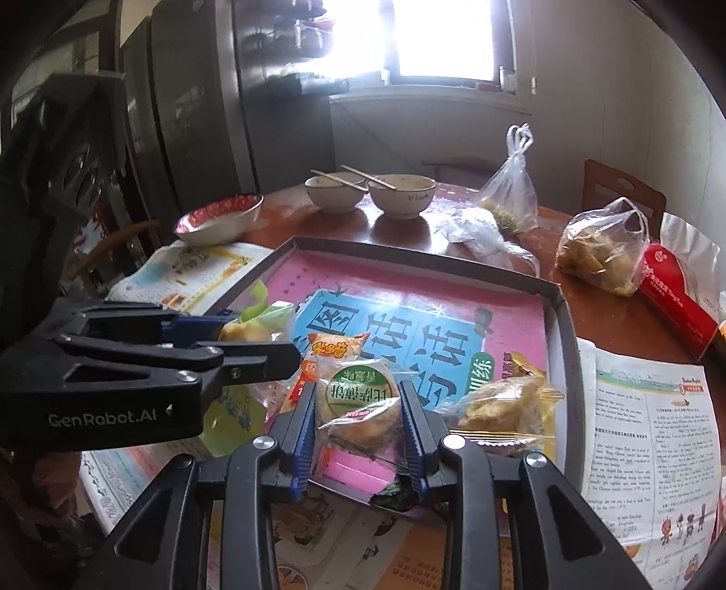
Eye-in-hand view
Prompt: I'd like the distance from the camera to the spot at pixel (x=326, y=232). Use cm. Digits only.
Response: 41.8

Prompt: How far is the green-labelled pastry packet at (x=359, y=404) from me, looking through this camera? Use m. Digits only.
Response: 0.104

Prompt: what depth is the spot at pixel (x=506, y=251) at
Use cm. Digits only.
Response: 27.7

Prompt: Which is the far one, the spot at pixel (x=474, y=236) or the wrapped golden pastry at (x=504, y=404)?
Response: spot at pixel (x=474, y=236)

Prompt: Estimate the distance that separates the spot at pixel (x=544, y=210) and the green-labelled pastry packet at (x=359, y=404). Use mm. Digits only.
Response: 627

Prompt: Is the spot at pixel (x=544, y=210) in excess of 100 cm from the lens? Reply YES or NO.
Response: NO

